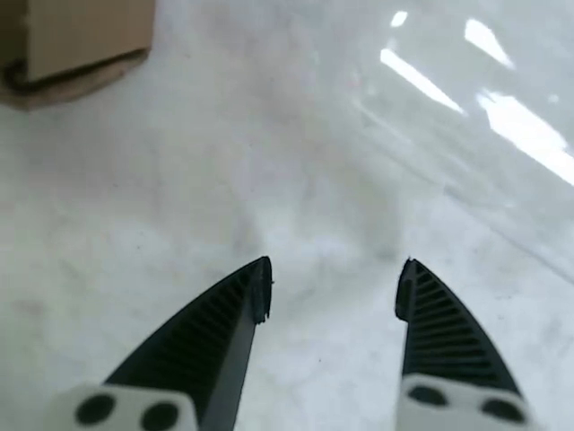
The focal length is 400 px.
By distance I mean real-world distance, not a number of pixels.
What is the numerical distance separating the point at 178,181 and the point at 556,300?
129mm

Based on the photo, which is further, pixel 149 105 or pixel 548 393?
pixel 548 393

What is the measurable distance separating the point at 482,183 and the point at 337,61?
0.055 metres

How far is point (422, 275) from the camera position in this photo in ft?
0.386

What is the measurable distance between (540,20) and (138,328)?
15.7 centimetres

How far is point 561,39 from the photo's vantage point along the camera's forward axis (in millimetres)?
100

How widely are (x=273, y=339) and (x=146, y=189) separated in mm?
71

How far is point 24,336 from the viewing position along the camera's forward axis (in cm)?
15.7

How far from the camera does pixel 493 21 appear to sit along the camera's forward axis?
99 millimetres

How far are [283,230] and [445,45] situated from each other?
0.068m

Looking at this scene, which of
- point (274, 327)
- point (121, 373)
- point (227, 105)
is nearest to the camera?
point (121, 373)

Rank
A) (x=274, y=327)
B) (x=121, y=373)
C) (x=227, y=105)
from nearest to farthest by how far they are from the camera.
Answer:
(x=121, y=373)
(x=227, y=105)
(x=274, y=327)

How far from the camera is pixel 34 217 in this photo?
0.434 feet

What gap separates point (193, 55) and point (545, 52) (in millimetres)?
90

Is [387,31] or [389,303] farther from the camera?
[389,303]

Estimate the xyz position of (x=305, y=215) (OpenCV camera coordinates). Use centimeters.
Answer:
(0.4, 0.0, 12.6)

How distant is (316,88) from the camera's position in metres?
0.108

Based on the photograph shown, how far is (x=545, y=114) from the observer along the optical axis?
0.108m

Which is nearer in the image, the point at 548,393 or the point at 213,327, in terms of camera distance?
the point at 213,327

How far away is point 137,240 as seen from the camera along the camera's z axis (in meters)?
0.134

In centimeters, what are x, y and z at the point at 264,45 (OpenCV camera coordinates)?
(-0.7, -4.4, 10.4)

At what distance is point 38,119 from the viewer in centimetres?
11.7

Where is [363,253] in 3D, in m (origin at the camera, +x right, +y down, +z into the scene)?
(0.023, 0.012, 0.131)
